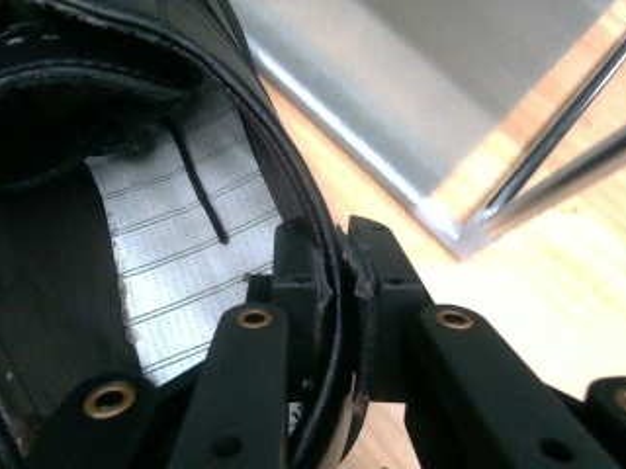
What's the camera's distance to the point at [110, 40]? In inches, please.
The estimated depth of the point at [110, 40] from the camera is 3.6 inches.
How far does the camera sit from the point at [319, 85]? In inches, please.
The distance between the lens and the point at [319, 85] is 8.6 inches.
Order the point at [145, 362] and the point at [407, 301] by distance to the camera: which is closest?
Checking the point at [145, 362] against the point at [407, 301], the one with less depth is the point at [407, 301].
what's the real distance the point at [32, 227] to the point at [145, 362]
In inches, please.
distance from the point at [32, 227] to the point at [145, 362] is roughly 2.7 inches
